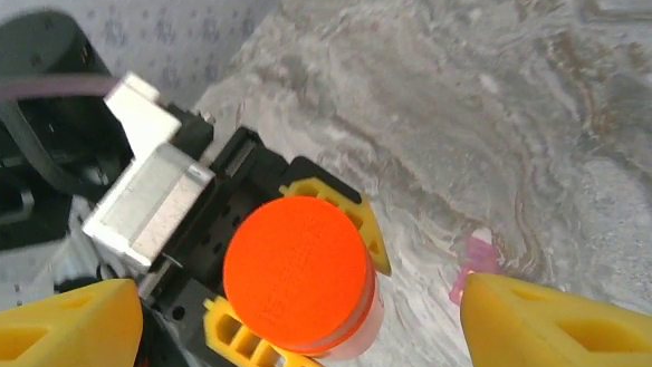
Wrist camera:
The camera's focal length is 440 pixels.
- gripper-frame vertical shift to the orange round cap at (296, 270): down: 29 millimeters
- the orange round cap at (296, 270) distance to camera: 142 millimeters
